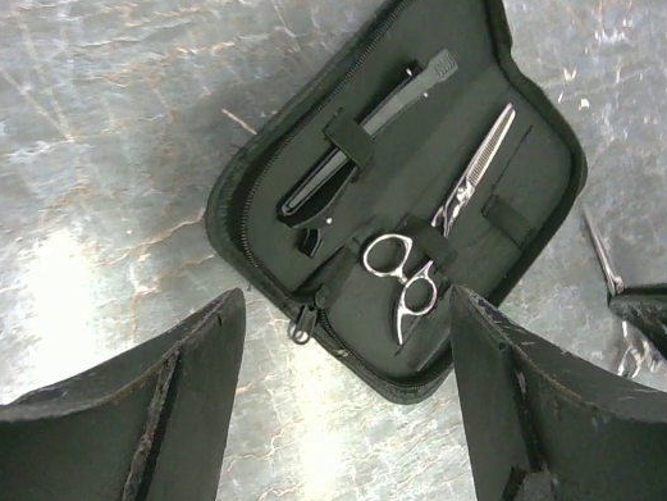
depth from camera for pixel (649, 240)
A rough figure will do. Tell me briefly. Somewhere near 38 cm.
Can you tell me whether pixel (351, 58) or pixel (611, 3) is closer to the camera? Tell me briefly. The nearer one is pixel (351, 58).
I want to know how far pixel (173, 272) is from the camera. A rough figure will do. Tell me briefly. Looks like 26 cm.
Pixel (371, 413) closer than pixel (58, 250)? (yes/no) No
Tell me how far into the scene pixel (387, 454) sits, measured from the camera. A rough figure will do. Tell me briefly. Estimated at 31 cm.
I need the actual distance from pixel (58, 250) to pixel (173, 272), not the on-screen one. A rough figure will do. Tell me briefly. Around 5 cm.
